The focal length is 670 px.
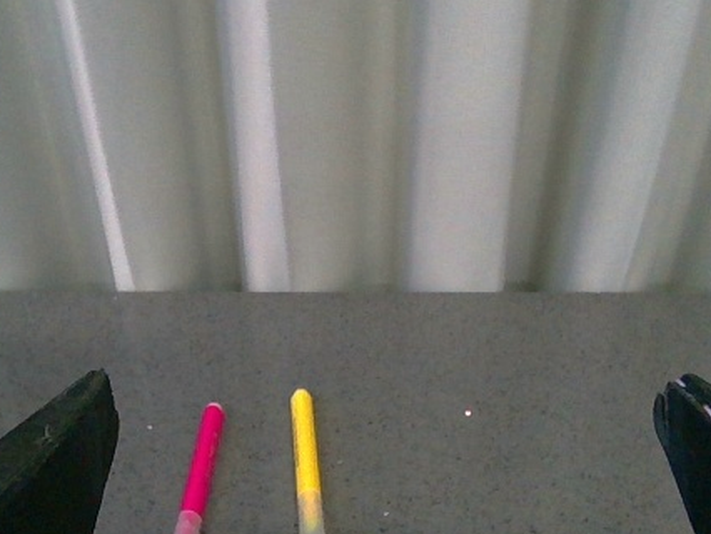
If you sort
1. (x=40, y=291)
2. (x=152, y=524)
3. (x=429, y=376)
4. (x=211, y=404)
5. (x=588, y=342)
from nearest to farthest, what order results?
(x=152, y=524) < (x=211, y=404) < (x=429, y=376) < (x=588, y=342) < (x=40, y=291)

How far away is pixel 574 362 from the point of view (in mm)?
566

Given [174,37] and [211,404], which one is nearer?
[211,404]

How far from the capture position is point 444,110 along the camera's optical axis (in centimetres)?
57.4

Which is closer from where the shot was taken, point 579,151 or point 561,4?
point 561,4

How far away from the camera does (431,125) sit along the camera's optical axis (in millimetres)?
585

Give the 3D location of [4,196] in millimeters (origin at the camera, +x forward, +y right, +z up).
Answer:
(619, -338, 68)

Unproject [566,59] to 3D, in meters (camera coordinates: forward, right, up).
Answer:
(0.585, 0.185, 0.182)

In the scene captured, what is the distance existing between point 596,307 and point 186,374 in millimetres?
381

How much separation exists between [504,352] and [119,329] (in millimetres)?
344

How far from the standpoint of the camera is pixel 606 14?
555 millimetres

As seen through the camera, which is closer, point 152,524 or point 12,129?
point 152,524

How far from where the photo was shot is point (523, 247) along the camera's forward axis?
0.682 m

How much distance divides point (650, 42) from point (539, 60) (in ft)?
0.283

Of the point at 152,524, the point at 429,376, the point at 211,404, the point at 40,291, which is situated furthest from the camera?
the point at 40,291

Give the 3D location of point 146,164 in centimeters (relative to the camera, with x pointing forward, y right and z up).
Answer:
(59.3, -19.0, 9.3)

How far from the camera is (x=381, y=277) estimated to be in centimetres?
70.6

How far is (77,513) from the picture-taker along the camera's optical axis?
0.284 ft

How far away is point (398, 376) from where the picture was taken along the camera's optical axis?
546 mm

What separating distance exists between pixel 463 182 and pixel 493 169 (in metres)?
0.029

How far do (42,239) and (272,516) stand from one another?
403mm

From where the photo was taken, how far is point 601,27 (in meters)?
0.563

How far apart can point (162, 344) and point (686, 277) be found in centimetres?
53.3
